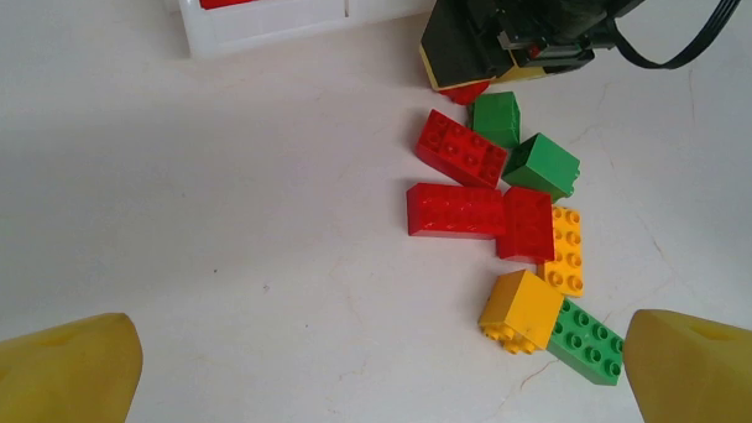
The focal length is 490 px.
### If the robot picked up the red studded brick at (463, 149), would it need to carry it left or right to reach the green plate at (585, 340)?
Right.

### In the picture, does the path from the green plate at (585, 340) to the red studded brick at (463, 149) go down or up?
Up.

